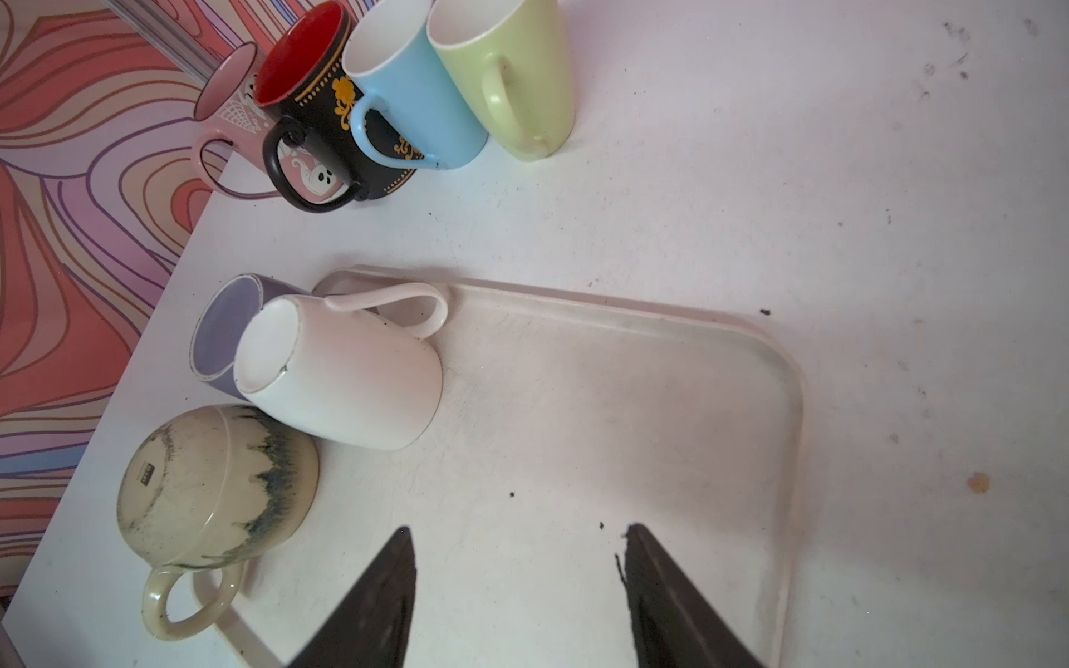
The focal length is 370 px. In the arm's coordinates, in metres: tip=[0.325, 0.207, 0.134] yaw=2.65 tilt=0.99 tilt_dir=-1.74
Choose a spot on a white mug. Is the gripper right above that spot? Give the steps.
White mug: at (347, 382)
Going straight down, the gripper lands at: (607, 534)
Error right in the image: about -0.119 m
Error up in the image: about 0.070 m
Image right, in the arm's axes = (cos(yaw), sin(yaw)) = (cos(2.65), sin(2.65)) = (-0.882, 0.472)
Image up, in the arm's axes = (-sin(yaw), cos(yaw)) = (-0.472, -0.882)
Move = error right * image right + error up * image up = -0.119 * (-0.882, 0.472) + 0.070 * (-0.472, -0.882) = (0.072, -0.118) m
Goal = tip + move = (0.325, 0.207) + (0.072, -0.118) = (0.397, 0.089) m
Distance to move = sqrt(0.072^2 + (-0.118)^2) = 0.138 m
Lined up (within 0.02 m)? 0.138 >= 0.02, so no
